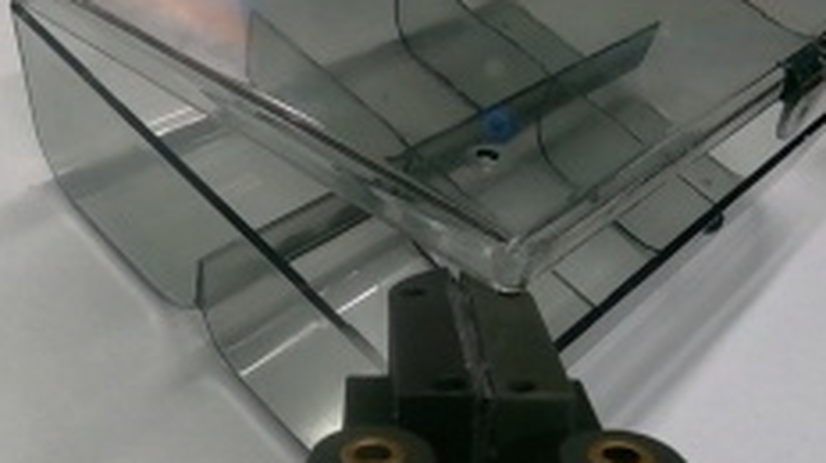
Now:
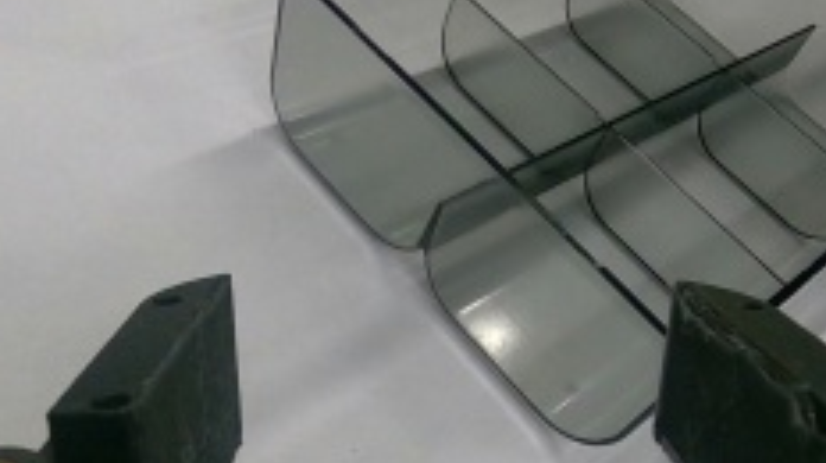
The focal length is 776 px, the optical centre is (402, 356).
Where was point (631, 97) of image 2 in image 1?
[461, 113]
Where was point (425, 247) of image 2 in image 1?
[201, 306]
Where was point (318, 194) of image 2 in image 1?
[101, 251]
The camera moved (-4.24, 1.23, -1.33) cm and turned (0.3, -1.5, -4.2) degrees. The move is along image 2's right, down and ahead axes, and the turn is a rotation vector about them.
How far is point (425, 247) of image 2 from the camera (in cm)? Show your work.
In image 1: (201, 306)
Lens distortion: small
With the camera's turn undone = (201, 306) rotated by (-0.3, 1.5, 4.2) degrees = (227, 297)
Parallax in x = 227 - 425 = -198 px
Pixels from centre = 227 - 402 = -175 px
Depth = (focal length * move right - pixels from centre * move ahead) / parallax = (776 * (-4.24) - (-175) * (-1.33)) / (-198) = (-3290.24 - 232.75) / (-198) = -3522.99 / (-198) = 17.8 cm
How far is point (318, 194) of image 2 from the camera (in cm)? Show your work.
In image 1: (101, 251)
Lens distortion: small
With the camera's turn undone = (101, 251) rotated by (-0.3, 1.5, 4.2) degrees = (133, 235)
Parallax in x = 133 - 318 = -185 px
Pixels from centre = 133 - 402 = -269 px
Depth = (focal length * move right - pixels from centre * move ahead) / parallax = (776 * (-4.24) - (-269) * (-1.33)) / (-185) = (-3290.24 - 357.77) / (-185) = -3648.01 / (-185) = 19.7 cm
